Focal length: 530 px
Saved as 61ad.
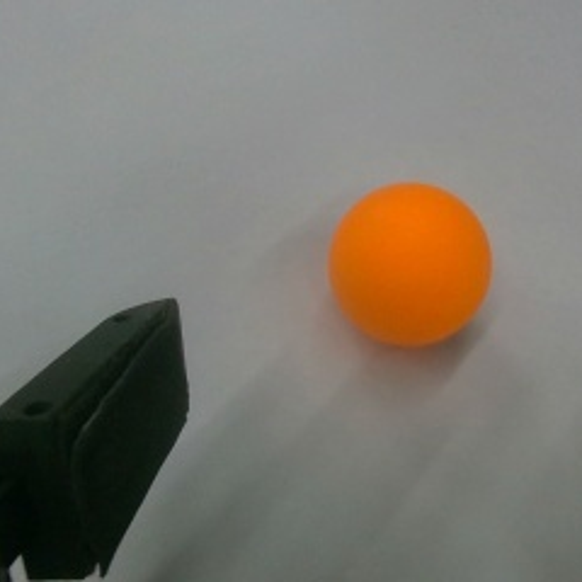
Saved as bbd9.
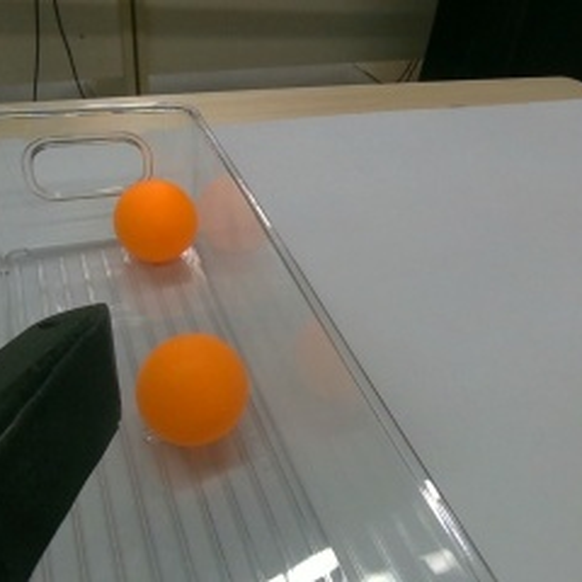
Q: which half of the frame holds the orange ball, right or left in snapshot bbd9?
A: Left
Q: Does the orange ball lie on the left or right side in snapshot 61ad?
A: Right
